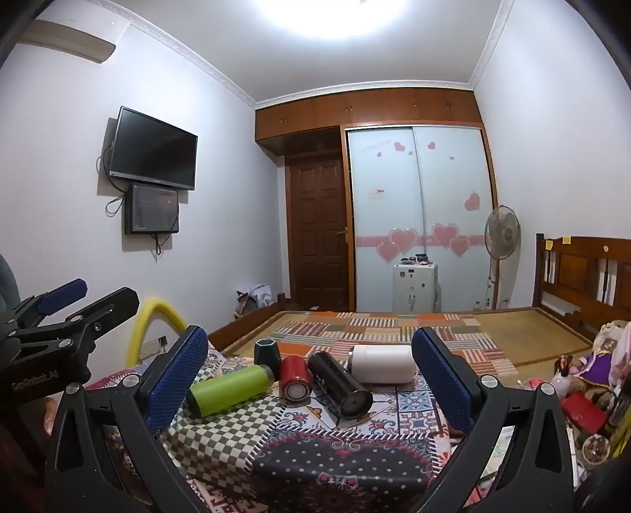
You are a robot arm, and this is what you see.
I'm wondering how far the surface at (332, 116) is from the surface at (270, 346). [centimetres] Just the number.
244
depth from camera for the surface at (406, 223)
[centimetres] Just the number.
215
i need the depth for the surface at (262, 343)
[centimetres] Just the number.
51
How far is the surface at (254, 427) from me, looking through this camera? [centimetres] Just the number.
33
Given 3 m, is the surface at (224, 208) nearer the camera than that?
yes
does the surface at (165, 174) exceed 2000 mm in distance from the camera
no
